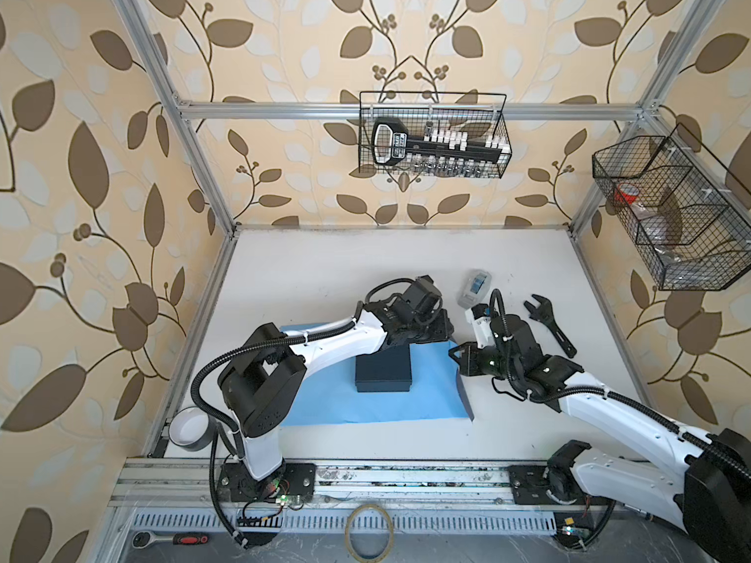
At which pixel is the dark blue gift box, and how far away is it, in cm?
(391, 371), 84.2 cm
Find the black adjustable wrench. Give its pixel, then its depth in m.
(544, 312), 1.004 m
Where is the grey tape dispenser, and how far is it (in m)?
(475, 283), 1.020 m
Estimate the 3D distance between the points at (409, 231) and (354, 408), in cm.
61.1
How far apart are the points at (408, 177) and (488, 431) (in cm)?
73.2
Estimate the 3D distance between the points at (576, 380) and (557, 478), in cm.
21.6
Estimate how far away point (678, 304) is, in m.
0.886
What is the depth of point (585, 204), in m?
1.173
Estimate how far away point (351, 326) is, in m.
0.570
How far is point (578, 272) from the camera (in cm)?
111.8
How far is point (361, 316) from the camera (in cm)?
61.2
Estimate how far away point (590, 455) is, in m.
0.635
